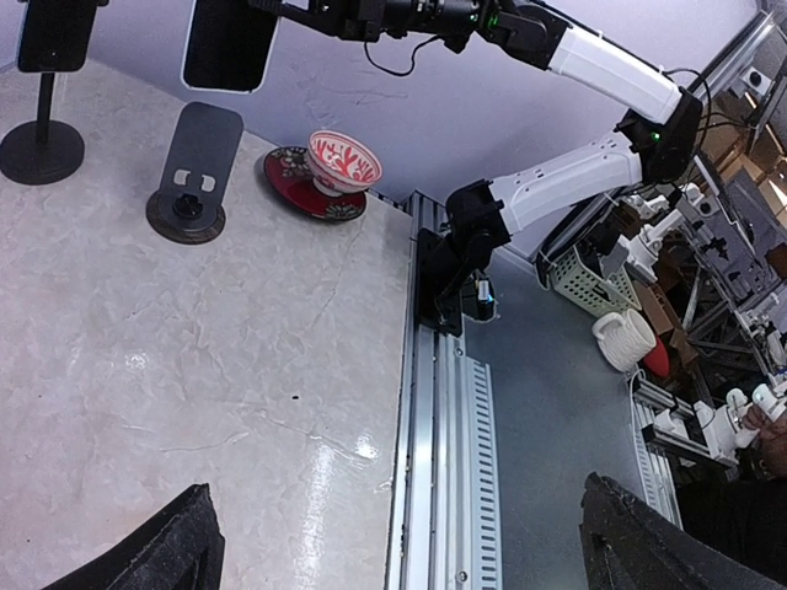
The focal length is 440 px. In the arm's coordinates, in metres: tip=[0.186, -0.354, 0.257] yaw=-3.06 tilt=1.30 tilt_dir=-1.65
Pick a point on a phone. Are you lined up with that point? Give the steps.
Phone: at (230, 36)
Spot straight below the gripper: (223, 587)
Gap right in the picture ≈ -0.136 m
Gap up in the picture ≈ 0.321 m
Picture right, in the arm's axes = (cos(yaw), sin(yaw)) = (cos(-3.06), sin(-3.06)) = (-0.997, -0.082)
Picture up, in the arm's axes = (-sin(yaw), cos(yaw)) = (0.082, -0.997)
Move = gap right × picture right + gap up × picture up = -0.136 × (-0.997, -0.082) + 0.321 × (0.082, -0.997) = (0.162, -0.309) m
Target = tip + move = (0.186, -0.354) + (0.162, -0.309) = (0.348, -0.663) m
Length of the move = √(0.162² + (-0.309)²) = 0.349 m
Lined up (within 0.02 m)? 0.349 ≥ 0.02, so no
